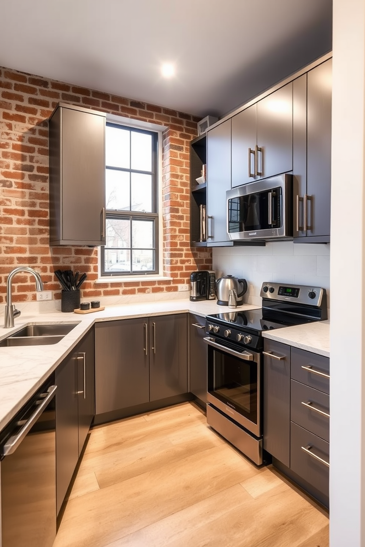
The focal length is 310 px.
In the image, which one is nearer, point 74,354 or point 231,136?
point 74,354

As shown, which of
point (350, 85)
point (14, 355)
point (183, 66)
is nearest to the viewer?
point (350, 85)

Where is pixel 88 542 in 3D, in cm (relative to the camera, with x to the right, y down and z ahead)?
(-44, 128, 145)

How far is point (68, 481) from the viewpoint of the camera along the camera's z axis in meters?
1.68

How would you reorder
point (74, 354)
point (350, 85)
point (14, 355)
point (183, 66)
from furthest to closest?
point (183, 66), point (74, 354), point (14, 355), point (350, 85)

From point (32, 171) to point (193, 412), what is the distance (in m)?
2.48

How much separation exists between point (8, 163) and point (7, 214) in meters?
0.42

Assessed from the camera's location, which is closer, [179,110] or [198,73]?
[198,73]

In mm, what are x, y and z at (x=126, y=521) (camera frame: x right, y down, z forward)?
(-289, 1278, 1576)

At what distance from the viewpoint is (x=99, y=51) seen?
2256 millimetres

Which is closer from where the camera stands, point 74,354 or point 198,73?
point 74,354

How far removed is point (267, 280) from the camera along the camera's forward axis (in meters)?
2.76

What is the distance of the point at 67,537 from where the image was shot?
1.48 meters

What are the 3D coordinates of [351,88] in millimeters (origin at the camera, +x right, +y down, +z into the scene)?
(632, -695, 1147)

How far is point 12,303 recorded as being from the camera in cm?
250

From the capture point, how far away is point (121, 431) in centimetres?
240

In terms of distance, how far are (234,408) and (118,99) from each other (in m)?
2.89

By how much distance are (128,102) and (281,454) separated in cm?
318

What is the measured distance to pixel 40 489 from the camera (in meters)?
1.19

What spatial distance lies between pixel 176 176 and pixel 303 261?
161 centimetres

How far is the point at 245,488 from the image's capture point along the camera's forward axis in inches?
70.4

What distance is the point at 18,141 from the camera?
98.7 inches

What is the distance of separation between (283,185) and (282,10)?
1035 millimetres
